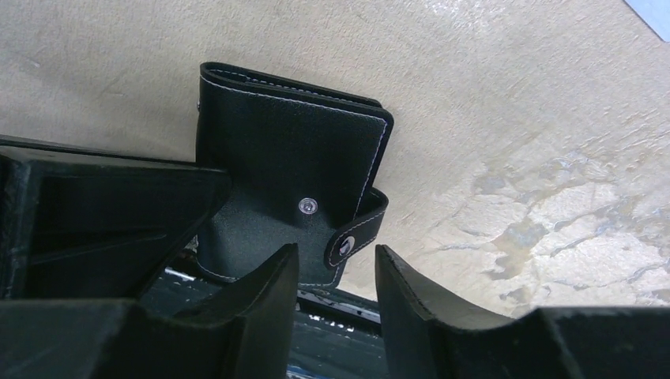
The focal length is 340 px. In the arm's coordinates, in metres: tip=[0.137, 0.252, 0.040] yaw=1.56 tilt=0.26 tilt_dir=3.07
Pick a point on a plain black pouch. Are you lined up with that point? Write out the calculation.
Plain black pouch: pixel (296, 134)
Where the gripper would land: (336, 255)
Offset right in the picture: about -0.016 m
Offset up in the picture: about 0.048 m
Picture right, in the arm's axes = (cos(yaw), sin(yaw)) = (cos(1.56), sin(1.56)) = (0.011, 1.000)
Picture up, in the arm's axes = (-sin(yaw), cos(yaw)) = (-1.000, 0.011)
Move = offset right * picture right + offset up * picture up = -0.016 * (0.011, 1.000) + 0.048 * (-1.000, 0.011) = (-0.048, -0.015) m
Goal = tip + move = (0.137, 0.252) + (-0.048, -0.015) = (0.089, 0.237) m
Length of the move = sqrt((-0.048)^2 + (-0.015)^2) = 0.050 m
Lined up (within 0.02 m)? 0.050 >= 0.02, so no
